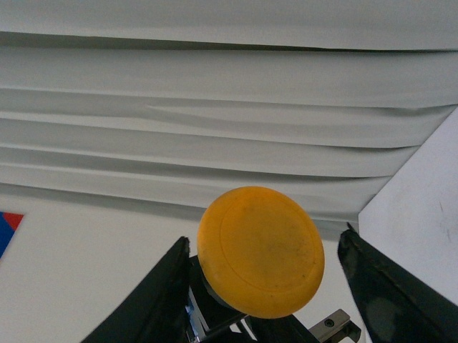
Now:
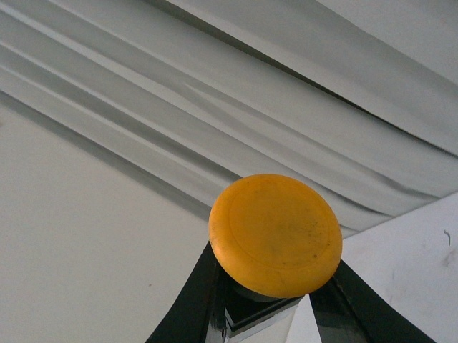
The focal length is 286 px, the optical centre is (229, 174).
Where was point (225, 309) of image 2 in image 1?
on the gripper
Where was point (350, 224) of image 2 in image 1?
[378, 172]
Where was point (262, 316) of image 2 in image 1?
on the gripper
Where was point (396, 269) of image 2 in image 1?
[442, 200]
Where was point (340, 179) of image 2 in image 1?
[341, 131]
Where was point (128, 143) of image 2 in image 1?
[133, 184]
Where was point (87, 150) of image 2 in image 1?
[104, 205]
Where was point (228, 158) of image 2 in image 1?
[225, 159]
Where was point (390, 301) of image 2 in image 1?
[450, 236]
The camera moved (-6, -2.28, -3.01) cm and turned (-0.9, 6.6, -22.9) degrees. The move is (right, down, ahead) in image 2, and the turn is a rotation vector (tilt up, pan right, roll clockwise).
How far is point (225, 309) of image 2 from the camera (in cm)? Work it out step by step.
Same point in image 1: it moves with the camera, so can't triangulate
Depth by eye: about 8.4 cm
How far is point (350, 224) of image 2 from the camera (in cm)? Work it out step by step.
Same point in image 1: (378, 172)
Lens distortion: small
Without the rotation = (378, 172) rotated by (0.9, -6.6, 22.9) degrees = (330, 217)
Parallax in x = 330 - 350 = -20 px
Pixels from centre = 330 - 229 = 101 px
Depth = (focal length * move right - pixels from centre * move ahead) / parallax = (286 * (-6) - 101 * (-3.01)) / (-20) = (-1716 - (-304.01)) / (-20) = -1411.99 / (-20) = 70.6 cm
